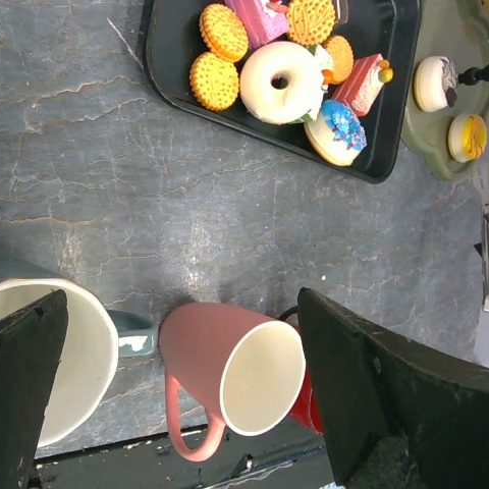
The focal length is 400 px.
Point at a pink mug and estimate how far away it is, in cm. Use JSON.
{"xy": [226, 364], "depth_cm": 25.7}
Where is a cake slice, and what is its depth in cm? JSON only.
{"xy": [265, 24], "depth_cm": 33.0}
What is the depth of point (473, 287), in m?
0.70
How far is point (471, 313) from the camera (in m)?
0.70
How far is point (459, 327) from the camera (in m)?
0.68
